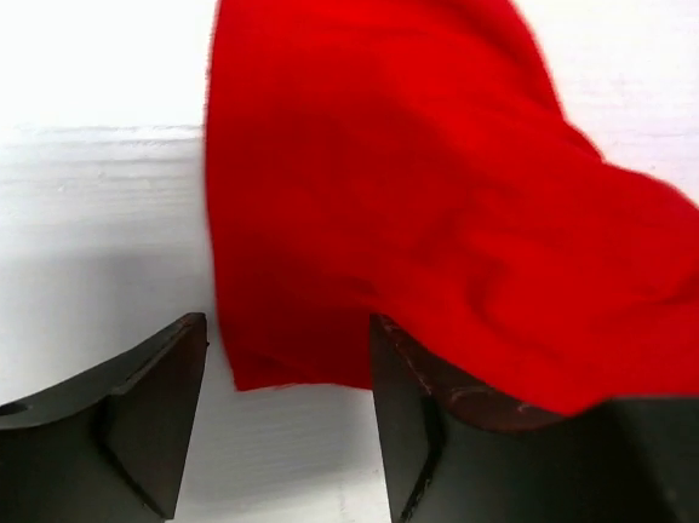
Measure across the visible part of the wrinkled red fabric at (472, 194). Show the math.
Physical size ≈ 15.3 cm
Edges: (207, 194), (680, 194)
Apparent size = 680 − 207 = 473 px
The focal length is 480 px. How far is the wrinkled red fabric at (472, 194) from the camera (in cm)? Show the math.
Distance = focal length × physical size ÷ apparent size = 480 × 15.3 ÷ 473 = 15.5 cm
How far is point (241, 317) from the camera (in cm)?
15.0
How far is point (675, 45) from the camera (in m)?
0.153
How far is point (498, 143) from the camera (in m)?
0.146
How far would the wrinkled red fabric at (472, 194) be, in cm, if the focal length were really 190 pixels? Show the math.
Distance = focal length × physical size ÷ apparent size = 190 × 15.3 ÷ 473 = 6.1 cm
